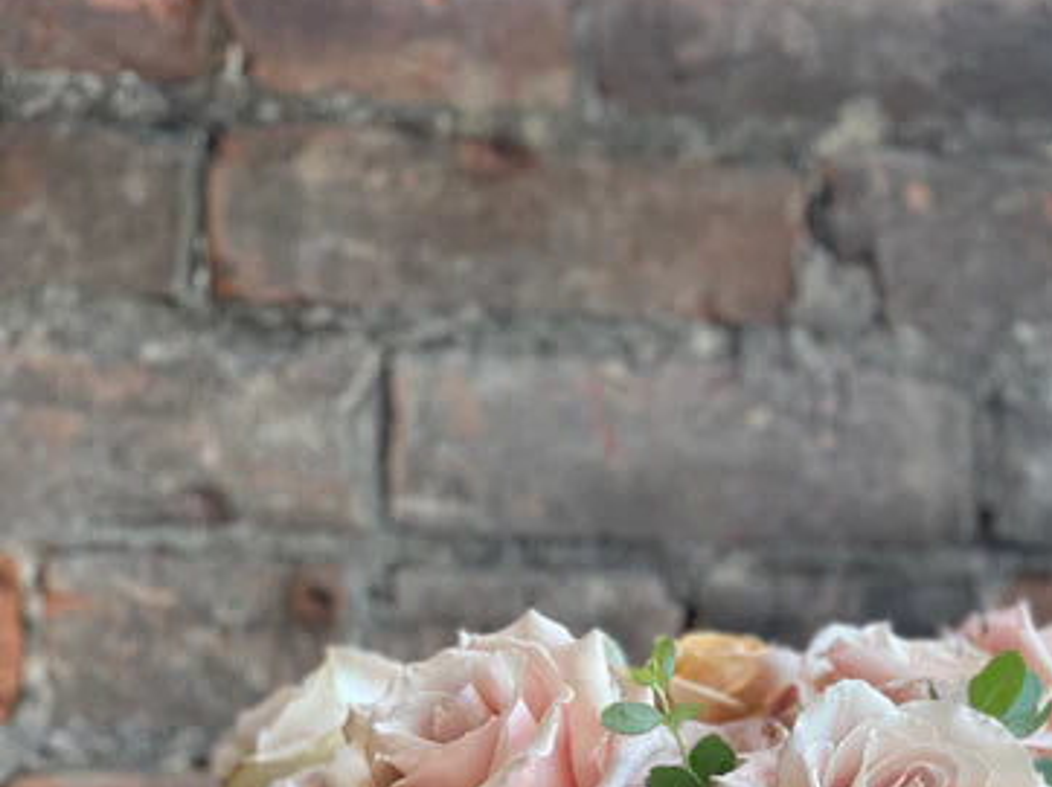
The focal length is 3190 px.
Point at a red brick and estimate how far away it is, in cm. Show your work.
Position in the image: (495, 227)
Opposite edges: (210, 210), (791, 251)
Size in pixels = √((791 − 210)² + (251 − 210)²) = 582 px
Actual size ≈ 21.6 cm
Depth = focal length × actual size ÷ size in pixels = 3190 × 21.6 ÷ 582 = 118.4 cm
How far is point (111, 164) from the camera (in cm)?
116.7
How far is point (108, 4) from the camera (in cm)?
116.8
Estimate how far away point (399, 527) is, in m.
1.181
